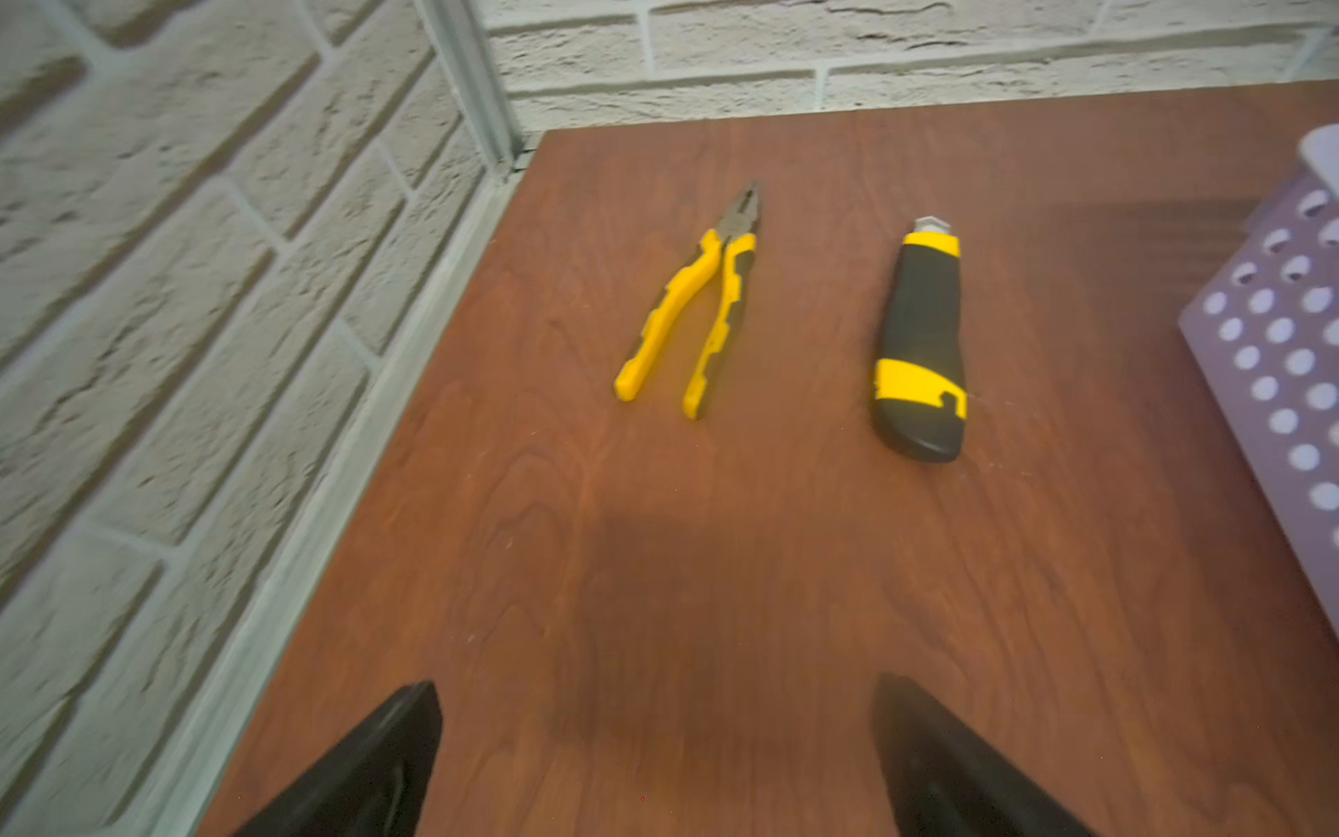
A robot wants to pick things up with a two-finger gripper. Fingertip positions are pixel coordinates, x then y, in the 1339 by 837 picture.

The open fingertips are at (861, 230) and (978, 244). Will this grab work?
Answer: No

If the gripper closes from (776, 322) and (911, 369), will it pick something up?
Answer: No

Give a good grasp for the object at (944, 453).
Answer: [[858, 317], [975, 329]]

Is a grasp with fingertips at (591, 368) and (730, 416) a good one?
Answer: No

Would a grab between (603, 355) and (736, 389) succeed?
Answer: No

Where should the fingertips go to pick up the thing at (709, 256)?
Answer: [[642, 302], [769, 331]]

